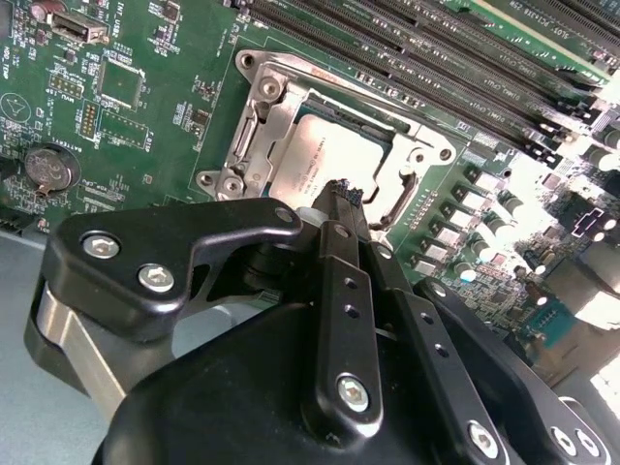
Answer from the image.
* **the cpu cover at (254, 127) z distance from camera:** 16 centimetres
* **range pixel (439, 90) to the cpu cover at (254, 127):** 8 centimetres
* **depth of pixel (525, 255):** 20 centimetres
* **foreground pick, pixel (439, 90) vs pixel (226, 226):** pixel (226, 226)
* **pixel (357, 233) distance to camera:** 14 centimetres
